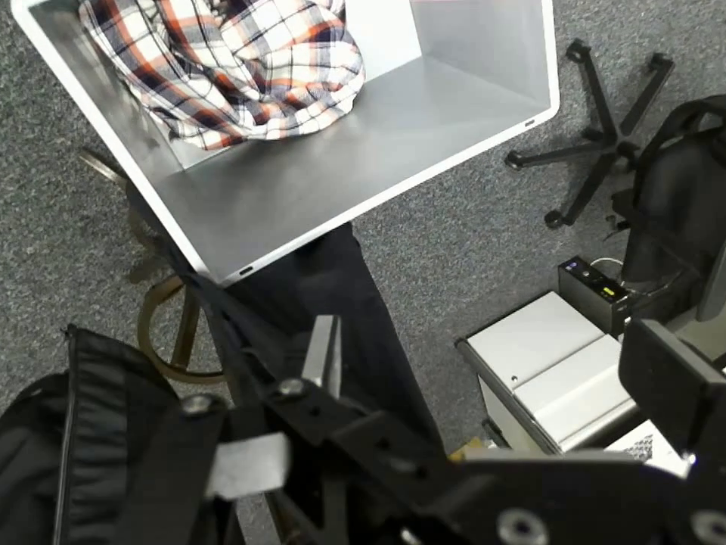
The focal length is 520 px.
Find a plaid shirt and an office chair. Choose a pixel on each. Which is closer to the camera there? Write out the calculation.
Plaid shirt: at (271, 69), depth ~ 85.3 cm
Office chair: at (703, 175), depth ~ 138.3 cm
Comparison: 85.3 < 138.3
Closer to the camera: plaid shirt
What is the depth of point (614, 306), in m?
1.955
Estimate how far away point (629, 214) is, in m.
1.412
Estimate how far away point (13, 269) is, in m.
1.310
